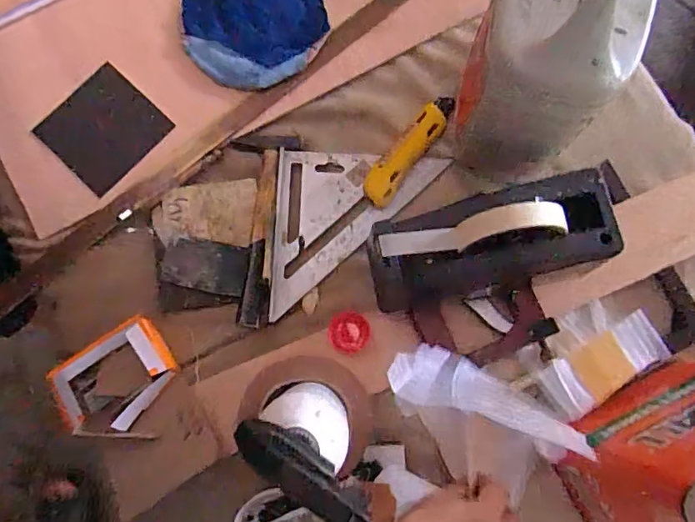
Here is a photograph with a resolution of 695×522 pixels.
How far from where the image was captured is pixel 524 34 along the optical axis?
0.37 metres

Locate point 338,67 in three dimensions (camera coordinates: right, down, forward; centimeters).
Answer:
(-1.0, -21.1, 57.3)

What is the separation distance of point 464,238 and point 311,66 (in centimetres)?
27.3

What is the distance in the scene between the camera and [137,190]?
1.807ft

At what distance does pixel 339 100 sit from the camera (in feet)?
1.88

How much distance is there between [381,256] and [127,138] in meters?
0.32

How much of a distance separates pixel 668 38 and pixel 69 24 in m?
1.41

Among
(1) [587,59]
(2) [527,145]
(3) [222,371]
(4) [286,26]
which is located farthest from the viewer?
(4) [286,26]

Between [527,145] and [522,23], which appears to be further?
[527,145]

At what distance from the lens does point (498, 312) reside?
1.650ft

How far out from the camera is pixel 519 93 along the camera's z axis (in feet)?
1.27

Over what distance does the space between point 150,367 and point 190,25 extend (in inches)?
14.44

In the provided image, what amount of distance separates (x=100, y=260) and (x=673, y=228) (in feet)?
1.92

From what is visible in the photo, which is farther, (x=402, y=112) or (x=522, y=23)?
(x=402, y=112)

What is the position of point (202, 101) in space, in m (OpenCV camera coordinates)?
(-0.157, -0.173, 0.566)

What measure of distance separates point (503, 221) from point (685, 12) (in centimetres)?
130.8

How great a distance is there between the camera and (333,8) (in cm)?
57.9

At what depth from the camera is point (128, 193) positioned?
550 millimetres

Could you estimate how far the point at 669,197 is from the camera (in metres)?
0.54

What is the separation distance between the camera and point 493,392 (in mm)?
484

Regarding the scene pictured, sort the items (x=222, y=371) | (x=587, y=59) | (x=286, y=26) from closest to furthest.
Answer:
(x=587, y=59) → (x=222, y=371) → (x=286, y=26)

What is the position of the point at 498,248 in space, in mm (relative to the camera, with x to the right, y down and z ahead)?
(127, -10, 438)

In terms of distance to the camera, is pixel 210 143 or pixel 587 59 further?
pixel 210 143
